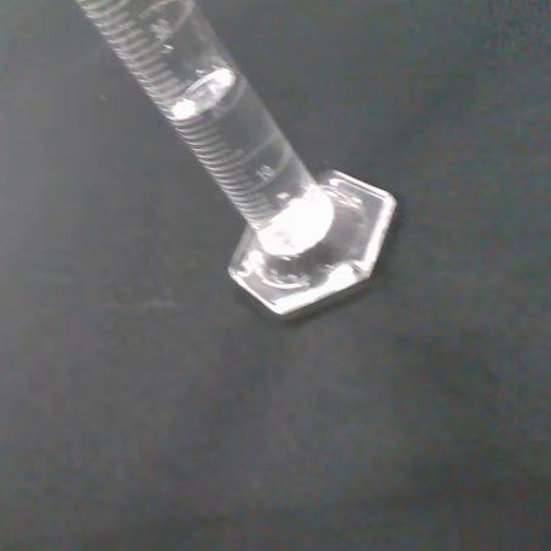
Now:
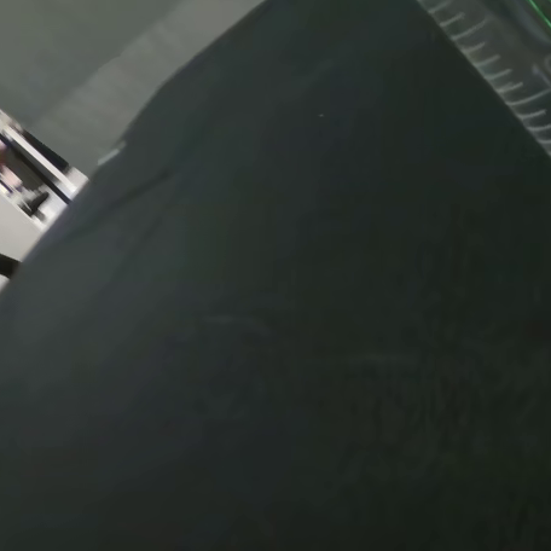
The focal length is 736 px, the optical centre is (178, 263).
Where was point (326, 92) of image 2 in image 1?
[103, 71]
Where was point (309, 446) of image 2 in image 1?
[112, 364]
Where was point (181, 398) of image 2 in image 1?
[9, 337]
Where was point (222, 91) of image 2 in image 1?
[4, 45]
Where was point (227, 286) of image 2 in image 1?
[36, 245]
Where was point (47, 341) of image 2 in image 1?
out of view
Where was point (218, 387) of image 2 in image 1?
[39, 327]
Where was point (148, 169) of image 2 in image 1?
out of view
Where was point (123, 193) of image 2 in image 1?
out of view
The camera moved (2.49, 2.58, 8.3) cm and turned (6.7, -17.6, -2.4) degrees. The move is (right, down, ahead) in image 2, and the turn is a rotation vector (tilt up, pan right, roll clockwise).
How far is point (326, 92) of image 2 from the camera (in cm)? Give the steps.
Match in image 1: (103, 71)
Lens distortion: small
With the camera's turn undone = (103, 71) rotated by (-6.7, 17.6, 2.4) degrees = (337, 160)
Parallax in y = 160 − 92 = 68 px
Pixels from centre = 160 − 263 = -103 px
Depth = (focal length × move down − pixels from centre × move ahead) ÷ parallax = (736 × 2.58 − (-103) × 8.3) ÷ 68 = (1898.88 − (-854.9)) ÷ 68 = 2753.78 ÷ 68 = 40.5 cm
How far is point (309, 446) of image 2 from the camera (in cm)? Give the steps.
Match in image 1: (112, 364)
Lens distortion: small
With the camera's turn undone = (112, 364) rotated by (-6.7, 17.6, 2.4) degrees = (336, 459)
Parallax in x = 336 − 309 = 27 px
Pixels from centre = 336 − 178 = 158 px
Depth = (focal length × move right − pixels from centre × move ahead) ÷ parallax = (736 × 2.49 − 158 × 8.3) ÷ 27 = (1832.64 − 1311.4) ÷ 27 = 521.24 ÷ 27 = 19.3 cm
